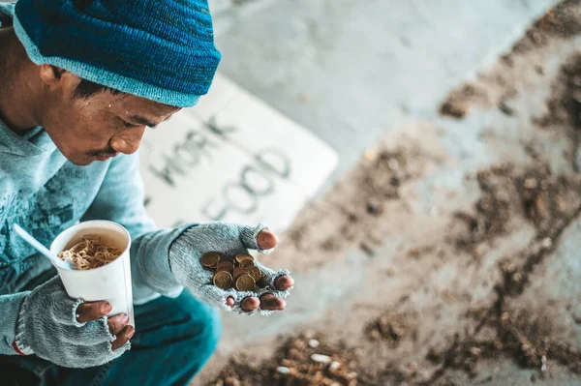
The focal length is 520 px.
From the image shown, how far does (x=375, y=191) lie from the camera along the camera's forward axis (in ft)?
10.5

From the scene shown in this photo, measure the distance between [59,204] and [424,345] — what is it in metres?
1.87

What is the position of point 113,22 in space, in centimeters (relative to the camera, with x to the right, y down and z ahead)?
(-40, -39, 118)

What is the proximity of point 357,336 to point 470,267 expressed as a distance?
84 centimetres

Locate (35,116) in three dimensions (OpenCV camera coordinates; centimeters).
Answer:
(-67, -20, 137)

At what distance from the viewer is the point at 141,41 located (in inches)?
47.1

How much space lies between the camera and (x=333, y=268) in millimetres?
2861

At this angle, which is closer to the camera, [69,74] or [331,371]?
[69,74]

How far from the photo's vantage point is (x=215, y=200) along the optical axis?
117 inches

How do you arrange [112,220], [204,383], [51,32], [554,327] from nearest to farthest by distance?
[51,32], [112,220], [204,383], [554,327]

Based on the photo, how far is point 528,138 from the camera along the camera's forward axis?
3.70m

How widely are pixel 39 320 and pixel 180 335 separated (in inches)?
21.3

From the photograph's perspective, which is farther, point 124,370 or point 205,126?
point 205,126

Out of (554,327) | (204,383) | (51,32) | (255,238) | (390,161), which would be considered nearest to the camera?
(51,32)

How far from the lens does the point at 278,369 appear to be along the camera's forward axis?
7.86 feet

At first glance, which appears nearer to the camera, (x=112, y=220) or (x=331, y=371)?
(x=112, y=220)

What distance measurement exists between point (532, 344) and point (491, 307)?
267mm

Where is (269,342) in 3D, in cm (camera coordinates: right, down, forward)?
(-10, 73, 253)

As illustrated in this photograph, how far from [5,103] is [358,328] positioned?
6.31 feet

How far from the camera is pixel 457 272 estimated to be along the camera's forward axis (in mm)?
2961

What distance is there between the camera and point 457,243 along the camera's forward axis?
10.1 ft

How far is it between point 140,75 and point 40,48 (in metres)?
0.23

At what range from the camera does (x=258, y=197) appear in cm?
303
